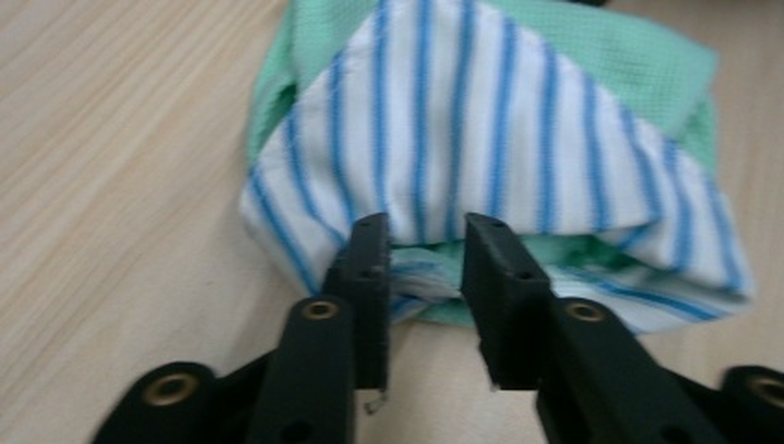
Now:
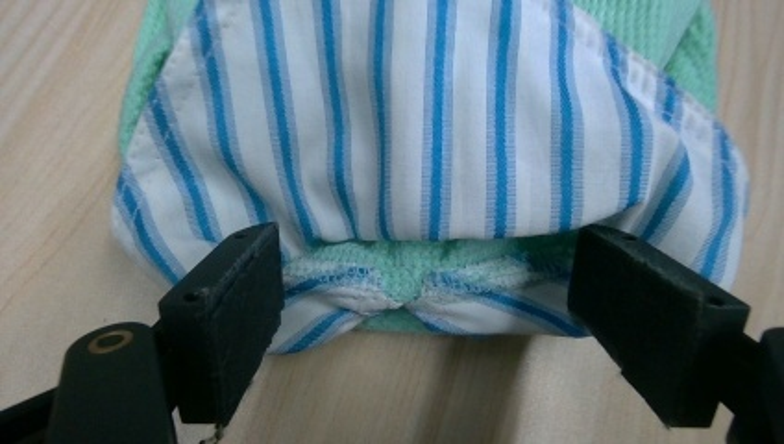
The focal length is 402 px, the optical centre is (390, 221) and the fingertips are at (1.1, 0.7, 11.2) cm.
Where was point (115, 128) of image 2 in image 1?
[237, 136]
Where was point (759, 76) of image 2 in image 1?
[754, 157]
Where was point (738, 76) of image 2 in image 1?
[737, 155]
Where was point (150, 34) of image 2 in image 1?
[270, 71]
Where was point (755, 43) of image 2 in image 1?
[751, 131]
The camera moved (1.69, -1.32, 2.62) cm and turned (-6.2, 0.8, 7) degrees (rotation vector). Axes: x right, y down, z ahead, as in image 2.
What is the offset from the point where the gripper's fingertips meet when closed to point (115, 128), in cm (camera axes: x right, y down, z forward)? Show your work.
In image 1: (237, 136)
Lens distortion: small
Without the rotation = (237, 136) rotated by (6.2, -0.8, -7) degrees = (214, 109)
Disparity in x = 214 - 115 = 99 px
Pixels from centre = 214 - 390 = -176 px
Depth = (focal length * move right - pixels from centre * move ahead) / disparity = (402 * 1.69 - (-176) * 2.62) / 99 = (679.38 - (-461.12)) / 99 = 1140.5 / 99 = 11.5 cm
Right of the camera = (x - centre x) * depth / focal length = (115 - 390) * 11.5 / 402 = -7.9 cm
Down from the camera = (y - centre y) * depth / focal length = (128 - 221) * 11.5 / 402 = -2.7 cm
Offset = (right, down, depth) - fingertips = (-7.9, -2.7, 11.5) - (1.1, 0.7, 11.2) = (-9.0, -3.4, 0.3) cm
Between the fingers? no
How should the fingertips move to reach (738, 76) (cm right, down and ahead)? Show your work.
In image 1: (737, 155)
Lens distortion: small
Without the rotation = (737, 155) rotated by (6.2, -0.8, -7) degrees = (724, 68)
Disparity in x = 724 - 738 = -14 px
Pixels from centre = 724 - 390 = 334 px
Depth = (focal length * move right - pixels from centre * move ahead) / disparity = (402 * 1.69 - 334 * 2.62) / (-14) = (679.38 - 875.08) / (-14) = -195.7 / (-14) = 14.0 cm
Right of the camera ≈ 12.3 cm
Down from the camera ≈ -5.1 cm
Offset = (right, down, depth) - fingertips = (12.3, -5.1, 14.0) - (1.1, 0.7, 11.2) = (11.2, -5.8, 2.8) cm
Between the fingers? no
